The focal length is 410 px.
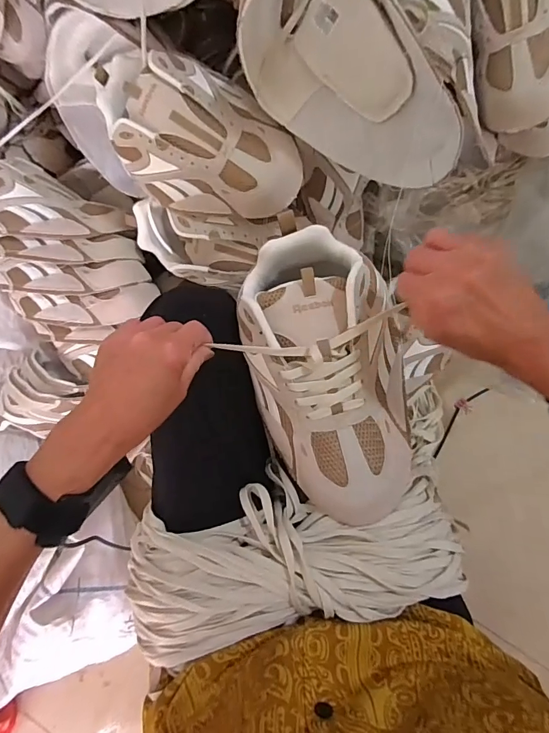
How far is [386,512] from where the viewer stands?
36.0 cm

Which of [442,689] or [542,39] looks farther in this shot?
[542,39]

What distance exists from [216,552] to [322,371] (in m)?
0.18

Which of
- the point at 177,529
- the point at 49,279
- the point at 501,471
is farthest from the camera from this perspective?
the point at 501,471

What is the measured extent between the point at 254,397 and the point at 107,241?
359 mm

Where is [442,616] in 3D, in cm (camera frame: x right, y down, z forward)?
(14.5, 21.5, 35.5)

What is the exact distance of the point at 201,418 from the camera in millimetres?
384

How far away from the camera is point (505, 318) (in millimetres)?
267

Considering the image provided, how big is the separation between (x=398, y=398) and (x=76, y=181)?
2.028 feet

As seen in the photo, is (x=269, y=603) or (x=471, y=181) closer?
(x=269, y=603)

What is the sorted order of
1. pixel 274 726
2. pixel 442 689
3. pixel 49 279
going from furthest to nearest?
pixel 49 279 > pixel 442 689 > pixel 274 726

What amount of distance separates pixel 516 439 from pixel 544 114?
49.3 cm

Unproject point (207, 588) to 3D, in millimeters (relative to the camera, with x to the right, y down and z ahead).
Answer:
(-57, 188, 349)

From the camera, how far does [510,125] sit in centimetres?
47.1

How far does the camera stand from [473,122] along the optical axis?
0.47 meters

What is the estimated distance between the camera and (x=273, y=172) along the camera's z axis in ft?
1.55

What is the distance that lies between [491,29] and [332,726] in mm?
660

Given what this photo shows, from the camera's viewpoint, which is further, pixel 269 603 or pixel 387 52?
pixel 387 52

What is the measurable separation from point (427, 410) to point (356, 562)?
14.85 inches

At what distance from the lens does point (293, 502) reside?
39.0cm

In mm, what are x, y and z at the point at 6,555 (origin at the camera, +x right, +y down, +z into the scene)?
(-155, 109, 238)

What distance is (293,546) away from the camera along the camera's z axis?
347mm

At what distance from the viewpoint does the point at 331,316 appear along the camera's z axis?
36.2 cm
